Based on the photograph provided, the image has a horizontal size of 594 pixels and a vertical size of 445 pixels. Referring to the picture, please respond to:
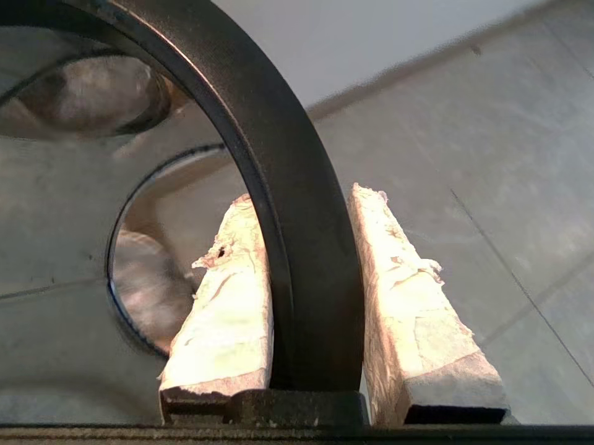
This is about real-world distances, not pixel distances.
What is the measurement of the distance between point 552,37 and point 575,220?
0.61 m

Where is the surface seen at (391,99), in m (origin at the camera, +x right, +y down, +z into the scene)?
(0.243, -0.317, 1.043)

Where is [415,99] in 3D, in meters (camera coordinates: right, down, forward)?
(0.307, -0.322, 1.059)

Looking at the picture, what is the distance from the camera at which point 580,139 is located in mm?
1119

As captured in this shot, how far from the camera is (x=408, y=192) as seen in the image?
3.135ft

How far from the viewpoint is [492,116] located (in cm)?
109.0

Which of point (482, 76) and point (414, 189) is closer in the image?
point (414, 189)

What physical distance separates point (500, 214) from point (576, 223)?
0.673 feet

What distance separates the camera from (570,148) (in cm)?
110.2

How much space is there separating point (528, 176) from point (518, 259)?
235 mm

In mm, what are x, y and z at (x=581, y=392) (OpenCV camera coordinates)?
(597, 359, 864)

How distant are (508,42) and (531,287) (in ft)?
2.40

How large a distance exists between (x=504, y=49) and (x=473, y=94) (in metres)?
0.21

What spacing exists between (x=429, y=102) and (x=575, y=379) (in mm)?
717

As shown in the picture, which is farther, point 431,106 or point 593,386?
point 431,106

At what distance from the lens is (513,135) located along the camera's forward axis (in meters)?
1.08

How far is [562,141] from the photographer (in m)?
1.11

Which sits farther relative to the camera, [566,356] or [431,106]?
[431,106]

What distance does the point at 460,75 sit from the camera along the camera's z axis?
1118mm

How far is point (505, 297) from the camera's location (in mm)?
905

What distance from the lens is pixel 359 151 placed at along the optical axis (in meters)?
0.97
